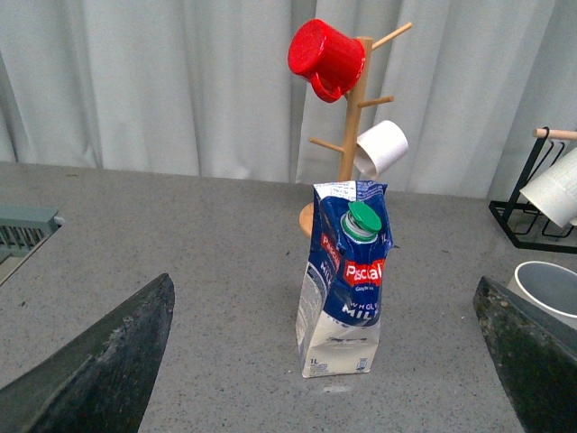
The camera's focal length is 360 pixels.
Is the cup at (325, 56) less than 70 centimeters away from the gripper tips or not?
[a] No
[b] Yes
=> b
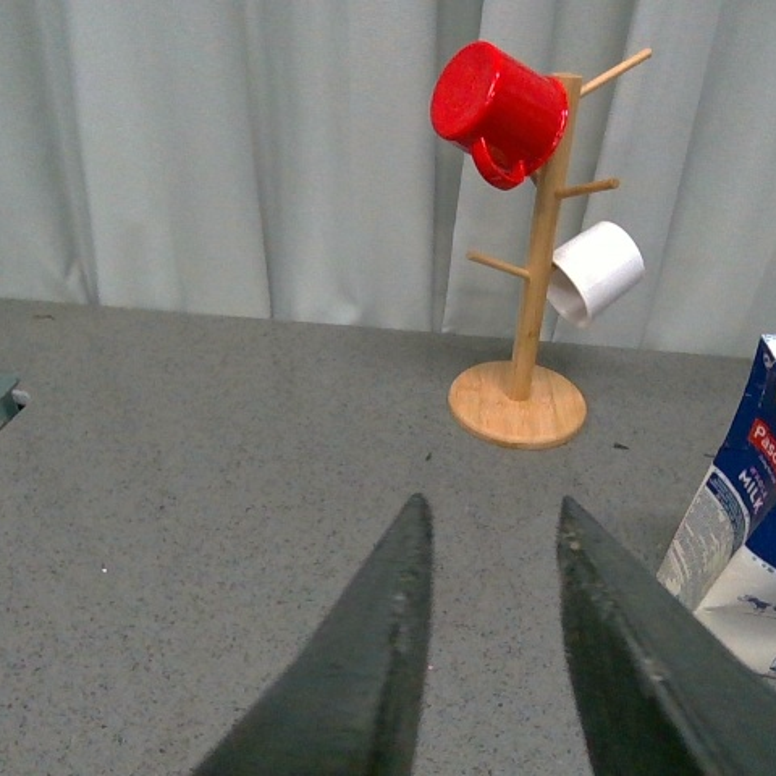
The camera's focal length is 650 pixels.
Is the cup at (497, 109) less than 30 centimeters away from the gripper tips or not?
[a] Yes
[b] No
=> b
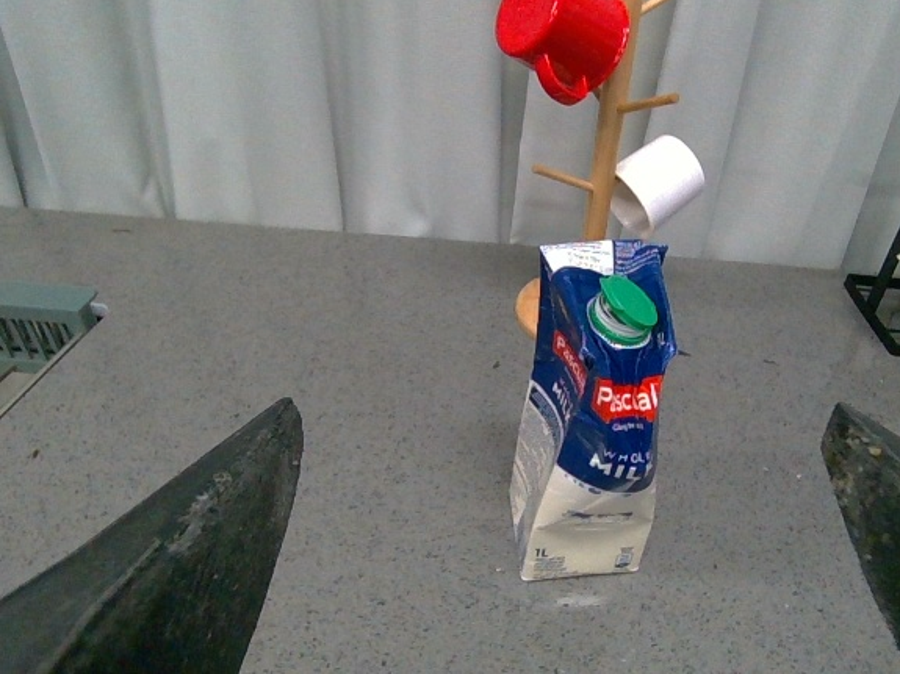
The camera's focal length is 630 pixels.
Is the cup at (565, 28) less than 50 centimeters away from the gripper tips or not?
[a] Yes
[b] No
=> a
